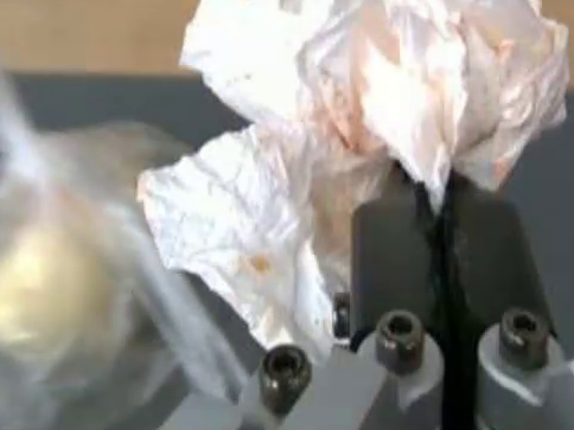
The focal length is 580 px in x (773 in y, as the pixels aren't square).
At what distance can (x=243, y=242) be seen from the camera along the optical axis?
0.134 metres

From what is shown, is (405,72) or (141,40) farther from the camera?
(141,40)

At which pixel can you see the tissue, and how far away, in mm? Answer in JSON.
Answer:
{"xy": [383, 57], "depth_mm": 133}

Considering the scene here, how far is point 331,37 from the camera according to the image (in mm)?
134

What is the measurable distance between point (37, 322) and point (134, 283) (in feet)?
0.114

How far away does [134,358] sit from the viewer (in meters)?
0.218

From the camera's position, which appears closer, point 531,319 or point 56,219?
point 531,319

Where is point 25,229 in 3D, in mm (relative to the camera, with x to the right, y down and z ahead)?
(-84, 3, 205)

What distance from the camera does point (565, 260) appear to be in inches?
9.84

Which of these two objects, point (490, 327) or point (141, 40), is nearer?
point (490, 327)

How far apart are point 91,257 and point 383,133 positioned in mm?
115

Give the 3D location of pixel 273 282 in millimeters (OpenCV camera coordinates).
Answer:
(-2, 12, 134)

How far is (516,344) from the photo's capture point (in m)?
0.088

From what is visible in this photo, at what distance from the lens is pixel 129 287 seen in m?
0.207

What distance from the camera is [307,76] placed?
0.449 ft

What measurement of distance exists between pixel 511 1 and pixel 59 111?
0.292 meters

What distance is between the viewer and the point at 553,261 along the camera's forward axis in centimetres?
25.1
